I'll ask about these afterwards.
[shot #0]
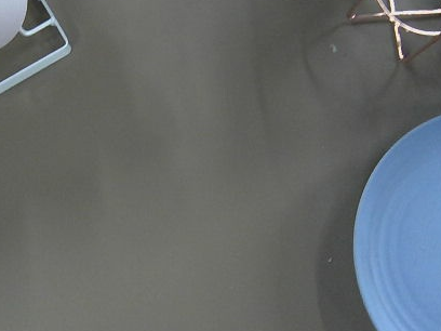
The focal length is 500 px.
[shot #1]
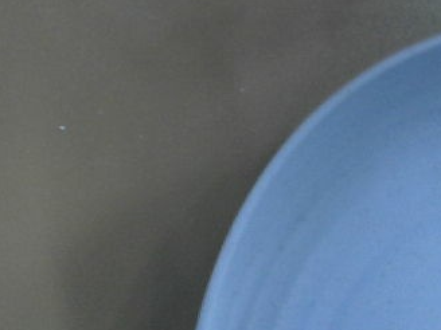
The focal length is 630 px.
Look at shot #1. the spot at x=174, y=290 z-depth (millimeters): 168
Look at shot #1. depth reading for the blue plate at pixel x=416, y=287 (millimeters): 189
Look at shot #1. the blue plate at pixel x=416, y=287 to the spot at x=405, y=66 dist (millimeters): 64
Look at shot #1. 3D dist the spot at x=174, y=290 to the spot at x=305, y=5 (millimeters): 93
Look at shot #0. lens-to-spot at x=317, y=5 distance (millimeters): 459
